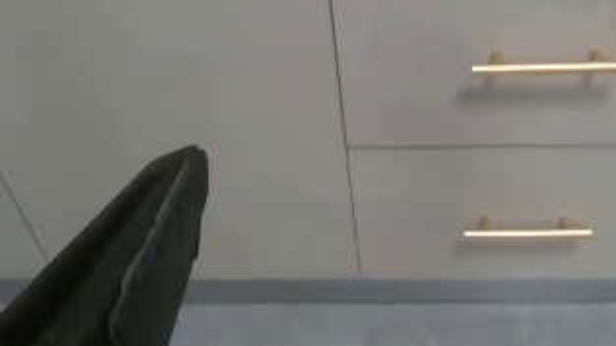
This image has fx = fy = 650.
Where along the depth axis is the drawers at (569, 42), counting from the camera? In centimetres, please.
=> approx. 57.1 centimetres
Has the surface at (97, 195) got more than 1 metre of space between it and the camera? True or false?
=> false
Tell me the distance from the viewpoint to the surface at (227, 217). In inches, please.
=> approx. 30.4 inches
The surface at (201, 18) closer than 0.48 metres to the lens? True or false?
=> false
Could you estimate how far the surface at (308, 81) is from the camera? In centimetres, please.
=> approx. 63.9 centimetres
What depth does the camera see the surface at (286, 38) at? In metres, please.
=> approx. 0.613 metres
